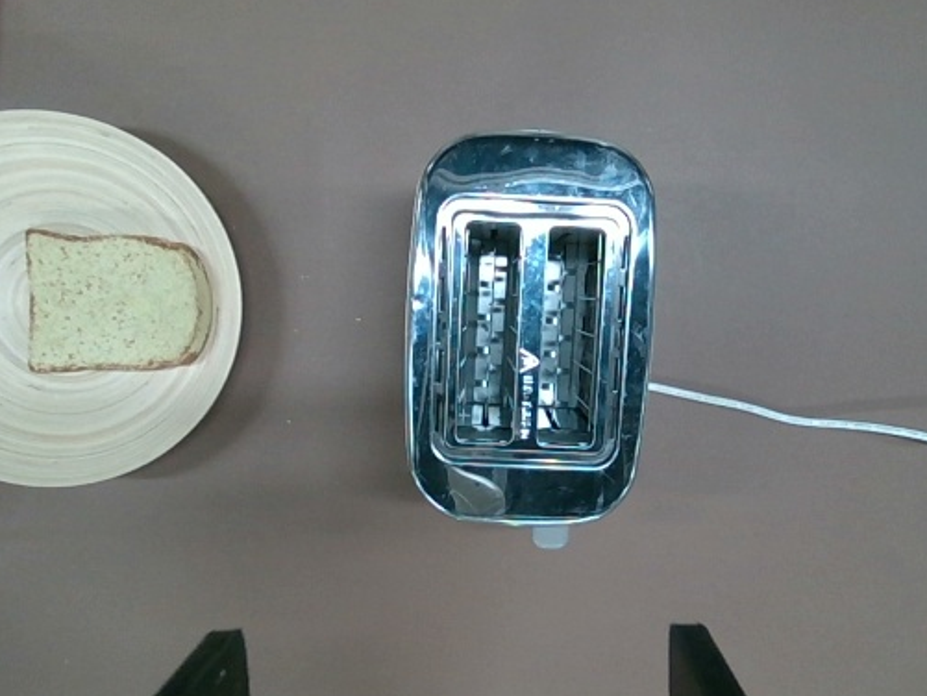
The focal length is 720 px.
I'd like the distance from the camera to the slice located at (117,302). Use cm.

59.4 cm

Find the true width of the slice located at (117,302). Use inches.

5.7 in

